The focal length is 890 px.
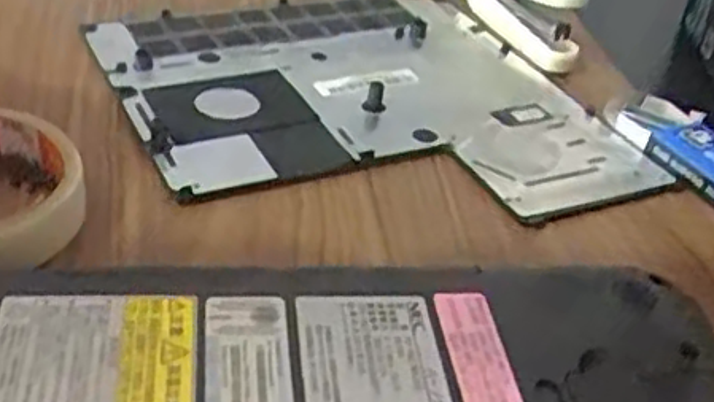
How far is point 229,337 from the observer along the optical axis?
0.246 meters

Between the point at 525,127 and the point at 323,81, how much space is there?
3.94 inches

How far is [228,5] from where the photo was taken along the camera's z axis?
516mm

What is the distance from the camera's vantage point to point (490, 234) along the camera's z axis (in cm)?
36.1

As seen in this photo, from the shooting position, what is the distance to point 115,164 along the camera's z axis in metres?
0.371

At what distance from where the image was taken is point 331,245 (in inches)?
13.69

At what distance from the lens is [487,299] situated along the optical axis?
268mm

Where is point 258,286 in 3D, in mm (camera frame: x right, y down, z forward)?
(-30, 26, 267)

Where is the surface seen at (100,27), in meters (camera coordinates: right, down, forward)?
(-0.133, -0.090, 0.458)

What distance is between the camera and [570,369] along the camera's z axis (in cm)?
25.2

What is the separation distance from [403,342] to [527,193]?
14.7 cm

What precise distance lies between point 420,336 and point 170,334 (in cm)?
7.1

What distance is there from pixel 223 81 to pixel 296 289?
195 millimetres

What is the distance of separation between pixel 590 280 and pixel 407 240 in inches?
3.55

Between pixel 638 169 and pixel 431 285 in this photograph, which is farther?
pixel 638 169

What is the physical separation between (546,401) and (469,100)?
0.244 metres

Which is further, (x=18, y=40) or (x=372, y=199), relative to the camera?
(x=18, y=40)

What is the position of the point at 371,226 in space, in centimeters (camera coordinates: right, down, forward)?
(0.6, 1.0, 36.1)

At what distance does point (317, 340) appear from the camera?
25.0 cm

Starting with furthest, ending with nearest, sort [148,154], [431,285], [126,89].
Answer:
1. [126,89]
2. [148,154]
3. [431,285]

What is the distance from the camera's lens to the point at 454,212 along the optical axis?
370 mm

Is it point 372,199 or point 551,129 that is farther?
point 551,129

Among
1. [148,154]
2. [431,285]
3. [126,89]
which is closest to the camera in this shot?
[431,285]
